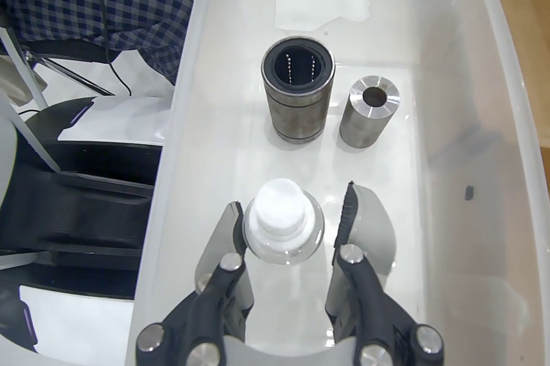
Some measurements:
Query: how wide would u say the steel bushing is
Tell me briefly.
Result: That'd be about 3.6cm.
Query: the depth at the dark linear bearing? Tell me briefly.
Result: 15.2cm or so.
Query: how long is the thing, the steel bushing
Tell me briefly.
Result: Roughly 6.1cm at its longest.
